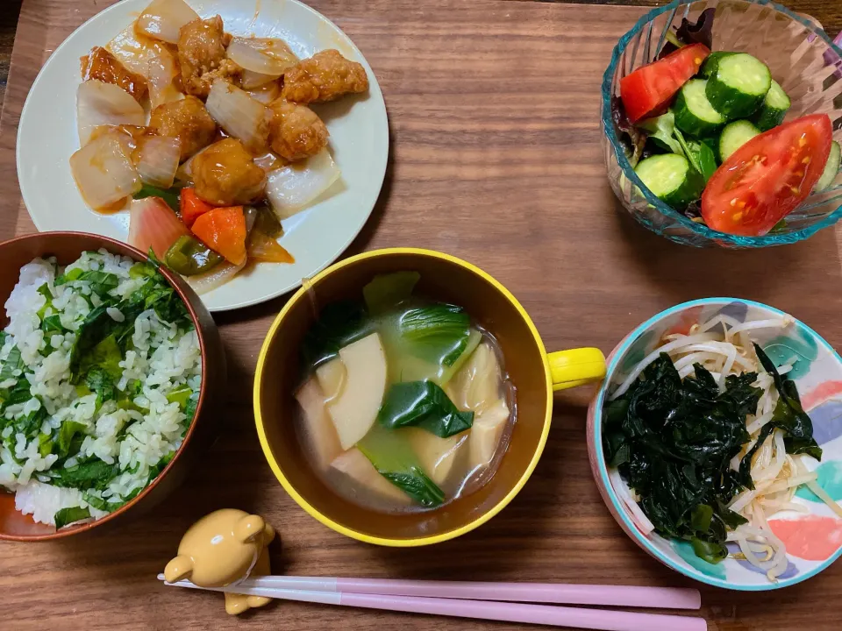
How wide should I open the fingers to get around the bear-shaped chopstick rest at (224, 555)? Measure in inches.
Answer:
I'd put it at 1.4 inches.
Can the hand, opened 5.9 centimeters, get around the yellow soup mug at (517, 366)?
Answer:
No.
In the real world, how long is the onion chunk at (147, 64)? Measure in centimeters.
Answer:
Maybe 4.1 centimeters.
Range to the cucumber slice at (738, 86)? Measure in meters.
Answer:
Approximately 0.322 meters.
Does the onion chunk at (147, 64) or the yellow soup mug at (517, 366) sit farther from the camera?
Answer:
The onion chunk, it's more distant.
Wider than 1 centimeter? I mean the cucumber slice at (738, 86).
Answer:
Yes.
